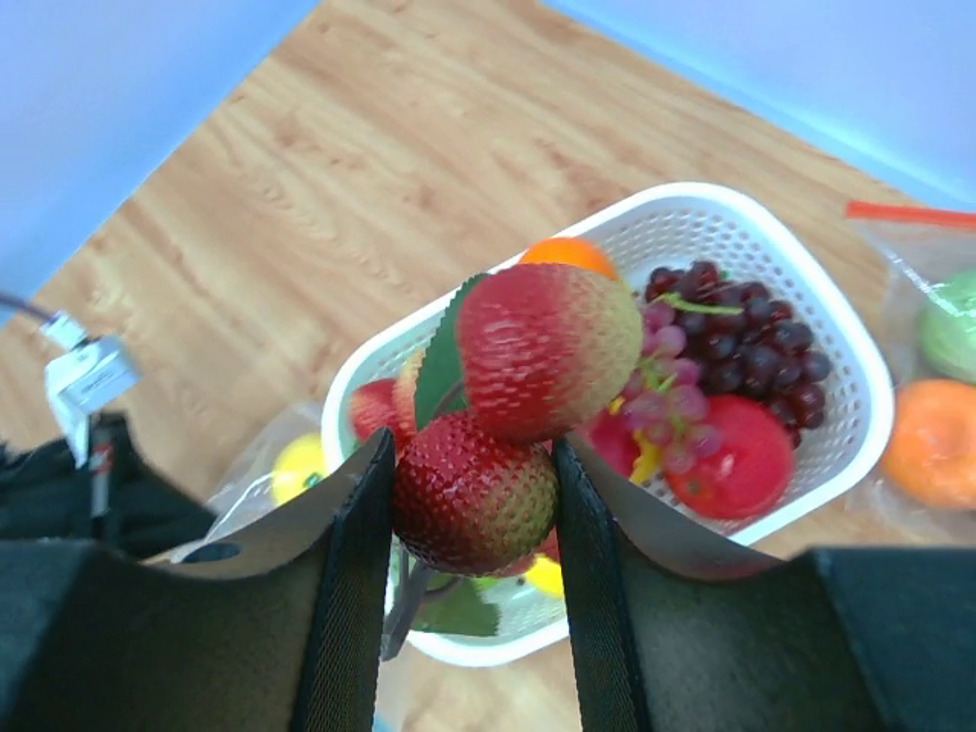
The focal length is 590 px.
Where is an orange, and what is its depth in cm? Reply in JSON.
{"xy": [931, 456], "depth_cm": 36.7}
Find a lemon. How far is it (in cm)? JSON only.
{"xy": [299, 465], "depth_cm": 44.8}
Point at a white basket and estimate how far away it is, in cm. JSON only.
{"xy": [673, 224], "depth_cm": 45.2}
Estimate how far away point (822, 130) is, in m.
0.503
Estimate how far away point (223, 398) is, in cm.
55.4
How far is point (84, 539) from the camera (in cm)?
37.1
